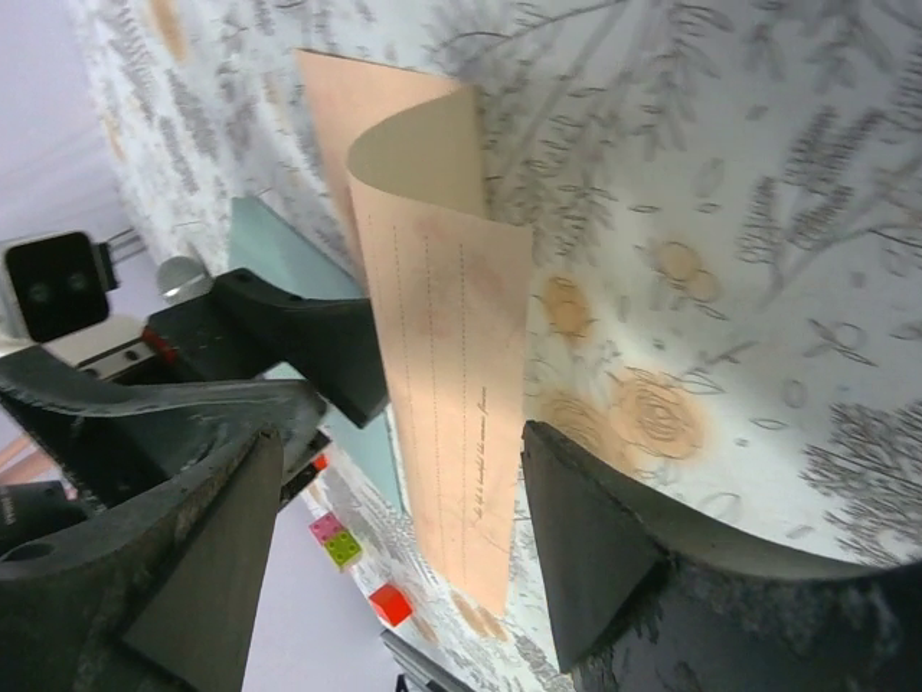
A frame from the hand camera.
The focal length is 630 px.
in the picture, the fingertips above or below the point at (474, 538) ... above
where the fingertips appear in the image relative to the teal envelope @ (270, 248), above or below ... below
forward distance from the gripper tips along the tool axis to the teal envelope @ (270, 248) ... 22 centimetres
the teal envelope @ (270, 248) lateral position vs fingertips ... 8 centimetres to the left
